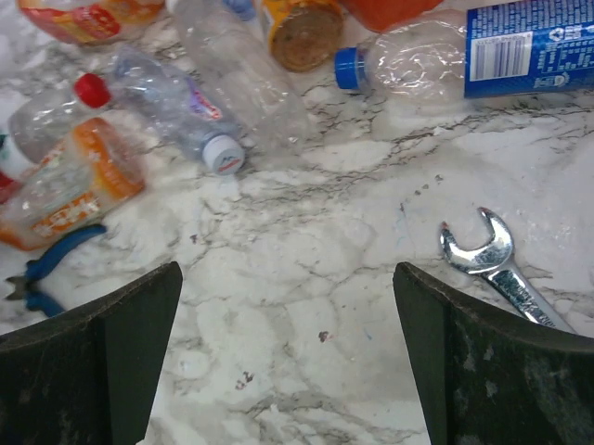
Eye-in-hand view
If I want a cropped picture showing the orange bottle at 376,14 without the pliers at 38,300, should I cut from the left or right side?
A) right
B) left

B

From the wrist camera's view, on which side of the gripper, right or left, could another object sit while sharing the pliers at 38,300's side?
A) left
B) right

A

